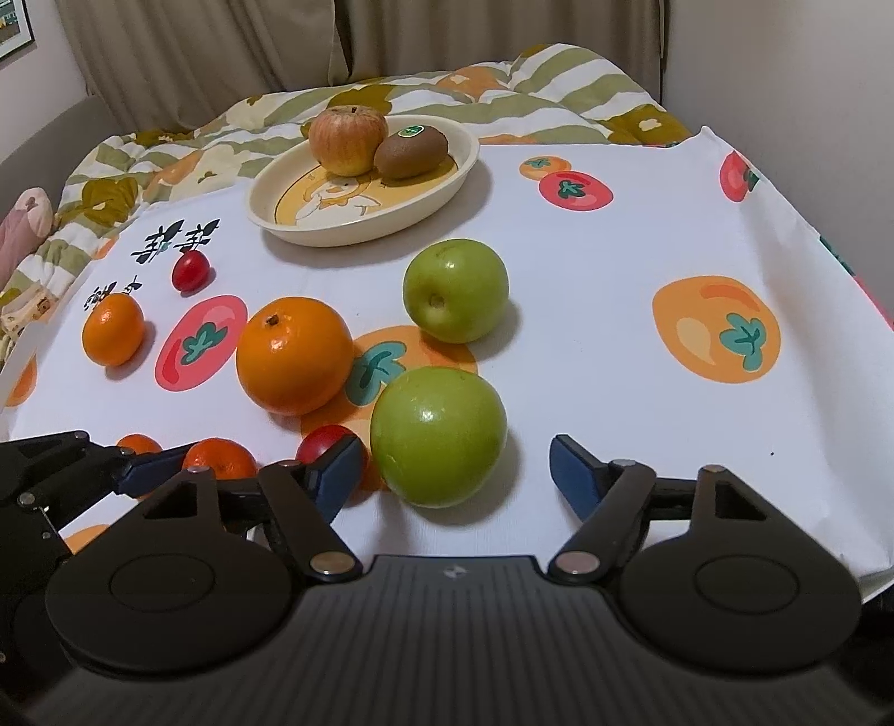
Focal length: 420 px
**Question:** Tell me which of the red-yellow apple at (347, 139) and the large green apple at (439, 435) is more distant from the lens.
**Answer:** red-yellow apple

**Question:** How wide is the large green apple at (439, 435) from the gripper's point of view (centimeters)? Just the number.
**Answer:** 5.0

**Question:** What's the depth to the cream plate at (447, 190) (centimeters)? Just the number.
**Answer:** 27.3

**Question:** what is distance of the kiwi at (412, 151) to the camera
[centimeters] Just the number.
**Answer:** 30.7

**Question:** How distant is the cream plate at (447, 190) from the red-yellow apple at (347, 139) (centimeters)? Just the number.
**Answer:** 10.8

